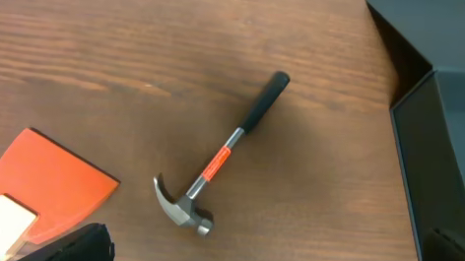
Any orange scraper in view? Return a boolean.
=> True
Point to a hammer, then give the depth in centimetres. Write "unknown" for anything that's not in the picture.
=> x=227, y=154, 29 centimetres
